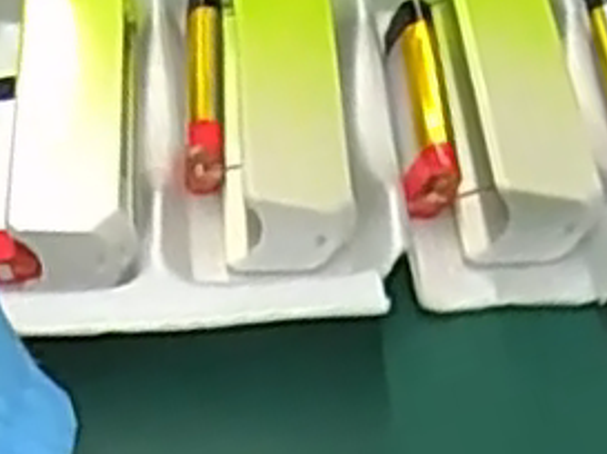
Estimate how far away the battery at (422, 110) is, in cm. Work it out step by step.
Opposite edges: (406, 0), (434, 218)
Physical size ≈ 5.1 cm
Apparent size = sqrt((434 - 406)^2 + (218 - 0)^2) = 220 px
Focal length ≈ 1360 px
Depth = focal length * physical size / apparent size = 1360 * 5.1 / 220 = 31.5 cm
